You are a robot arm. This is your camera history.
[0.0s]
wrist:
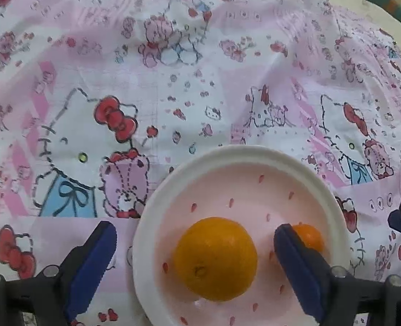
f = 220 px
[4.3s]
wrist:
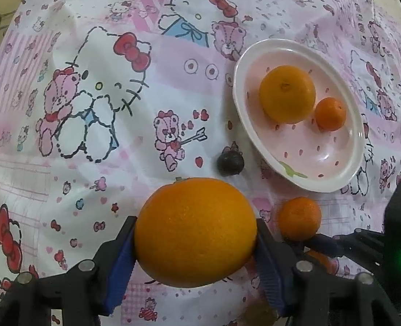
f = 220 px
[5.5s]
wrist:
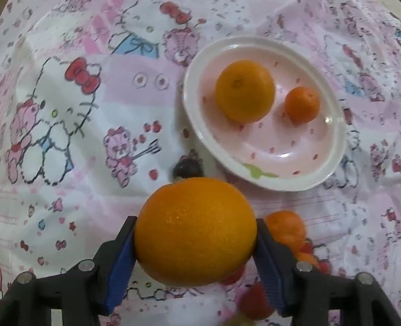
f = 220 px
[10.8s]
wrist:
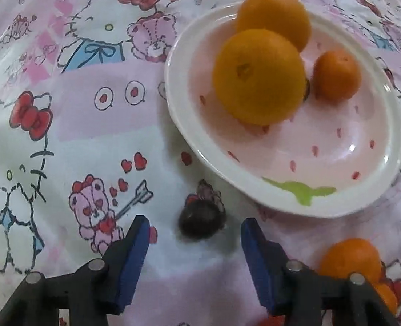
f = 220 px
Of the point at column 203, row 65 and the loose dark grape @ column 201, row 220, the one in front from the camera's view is the loose dark grape @ column 201, row 220.
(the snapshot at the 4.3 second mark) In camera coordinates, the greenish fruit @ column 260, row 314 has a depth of 16.3 centimeters.
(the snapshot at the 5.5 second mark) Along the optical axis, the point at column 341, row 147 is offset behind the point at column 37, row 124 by 5.7 centimeters.
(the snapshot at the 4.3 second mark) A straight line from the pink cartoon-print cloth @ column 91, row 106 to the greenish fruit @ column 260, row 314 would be 23.6 centimeters long.
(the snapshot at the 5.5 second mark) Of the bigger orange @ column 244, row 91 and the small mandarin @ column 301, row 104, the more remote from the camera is the small mandarin.
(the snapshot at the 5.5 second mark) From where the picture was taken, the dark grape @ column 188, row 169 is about 19.9 centimeters away.
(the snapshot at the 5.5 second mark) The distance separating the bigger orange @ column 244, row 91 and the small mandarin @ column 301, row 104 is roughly 8.0 centimeters.
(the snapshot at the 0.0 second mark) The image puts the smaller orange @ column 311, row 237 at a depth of 16.9 centimeters.
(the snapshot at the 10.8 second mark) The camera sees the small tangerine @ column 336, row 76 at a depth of 13.9 centimeters.
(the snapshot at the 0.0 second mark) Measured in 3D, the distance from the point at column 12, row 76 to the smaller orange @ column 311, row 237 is 34.8 centimeters.
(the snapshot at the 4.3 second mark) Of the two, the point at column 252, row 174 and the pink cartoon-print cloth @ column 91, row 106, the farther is the point at column 252, row 174.
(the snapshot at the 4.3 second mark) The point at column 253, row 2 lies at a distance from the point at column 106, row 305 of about 38.1 centimeters.
